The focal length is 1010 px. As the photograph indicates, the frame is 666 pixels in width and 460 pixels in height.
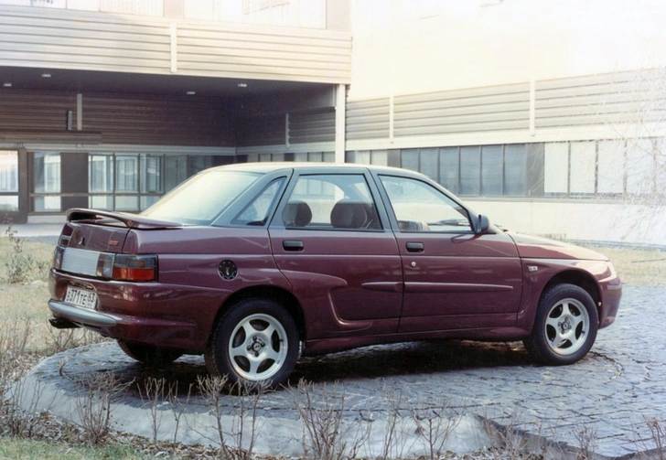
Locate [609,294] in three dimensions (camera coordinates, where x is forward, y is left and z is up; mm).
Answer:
(8844, -2429, -562)

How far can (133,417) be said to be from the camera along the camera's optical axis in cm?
647

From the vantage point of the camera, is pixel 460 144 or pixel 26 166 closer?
pixel 460 144

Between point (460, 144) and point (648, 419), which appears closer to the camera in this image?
point (648, 419)

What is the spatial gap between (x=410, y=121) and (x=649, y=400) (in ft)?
87.4

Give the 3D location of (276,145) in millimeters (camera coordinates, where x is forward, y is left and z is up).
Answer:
(40656, 2270, 3395)

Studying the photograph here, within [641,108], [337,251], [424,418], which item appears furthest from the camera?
[641,108]

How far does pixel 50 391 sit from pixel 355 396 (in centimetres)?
217

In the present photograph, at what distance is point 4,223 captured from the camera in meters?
39.5

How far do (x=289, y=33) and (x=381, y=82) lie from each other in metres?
3.55

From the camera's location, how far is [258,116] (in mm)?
41938

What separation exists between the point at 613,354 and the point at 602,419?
8.98 feet

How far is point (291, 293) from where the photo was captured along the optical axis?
7.23 m

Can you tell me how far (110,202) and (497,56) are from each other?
62.3 ft

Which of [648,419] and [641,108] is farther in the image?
[641,108]

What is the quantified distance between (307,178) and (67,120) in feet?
109

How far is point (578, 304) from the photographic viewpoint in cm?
866

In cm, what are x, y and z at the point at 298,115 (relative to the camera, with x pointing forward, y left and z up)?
(3903, 133, 443)

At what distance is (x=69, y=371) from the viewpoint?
794 cm

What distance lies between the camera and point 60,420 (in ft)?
21.9

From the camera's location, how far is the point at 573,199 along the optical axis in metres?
27.4

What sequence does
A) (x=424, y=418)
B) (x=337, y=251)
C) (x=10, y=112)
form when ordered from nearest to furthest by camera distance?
(x=424, y=418) < (x=337, y=251) < (x=10, y=112)

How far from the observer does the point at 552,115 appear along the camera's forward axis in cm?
2803
